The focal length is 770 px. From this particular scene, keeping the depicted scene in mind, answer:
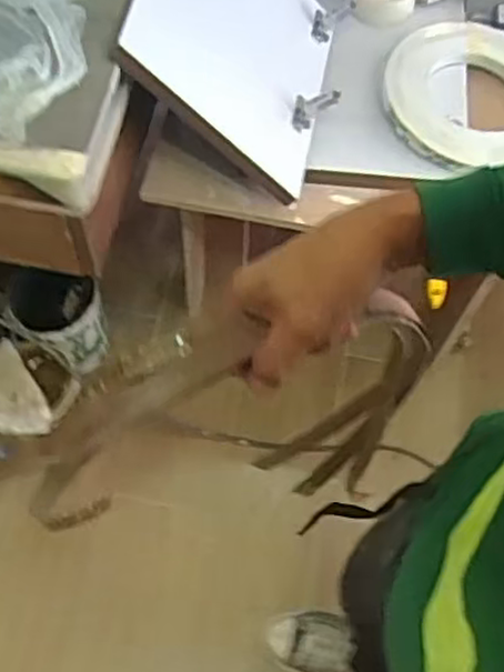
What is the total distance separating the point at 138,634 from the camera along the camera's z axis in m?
1.41

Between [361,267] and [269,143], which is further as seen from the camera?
[269,143]

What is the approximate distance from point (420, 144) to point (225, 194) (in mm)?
290

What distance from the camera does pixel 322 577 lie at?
4.645 feet

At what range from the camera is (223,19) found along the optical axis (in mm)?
1137

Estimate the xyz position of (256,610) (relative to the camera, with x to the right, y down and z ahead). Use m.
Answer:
(0.008, 0.503, 1.423)

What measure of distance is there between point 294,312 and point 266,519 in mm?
1015

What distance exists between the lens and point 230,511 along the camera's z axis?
145.0 cm

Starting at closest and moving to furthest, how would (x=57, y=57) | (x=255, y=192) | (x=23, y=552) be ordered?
(x=57, y=57), (x=255, y=192), (x=23, y=552)

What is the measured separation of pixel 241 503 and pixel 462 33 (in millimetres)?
889

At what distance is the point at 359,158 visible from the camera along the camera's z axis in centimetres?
113.1

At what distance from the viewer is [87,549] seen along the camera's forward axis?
1.42m

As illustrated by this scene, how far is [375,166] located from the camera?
3.713 ft

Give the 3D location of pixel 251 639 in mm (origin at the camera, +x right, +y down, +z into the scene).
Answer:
(-2, 553, 1414)

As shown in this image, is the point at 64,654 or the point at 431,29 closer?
the point at 431,29

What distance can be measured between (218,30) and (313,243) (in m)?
0.76

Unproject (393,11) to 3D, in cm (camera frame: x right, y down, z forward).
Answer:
(22.1, -50.8, 121.6)

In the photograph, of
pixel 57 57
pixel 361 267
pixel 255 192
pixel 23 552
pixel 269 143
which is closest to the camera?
pixel 361 267

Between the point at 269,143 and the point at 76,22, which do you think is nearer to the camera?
the point at 76,22

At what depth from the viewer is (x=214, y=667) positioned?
1.40m

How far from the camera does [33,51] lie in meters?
0.79

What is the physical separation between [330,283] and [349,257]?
0.02 m

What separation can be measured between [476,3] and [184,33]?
0.47 meters
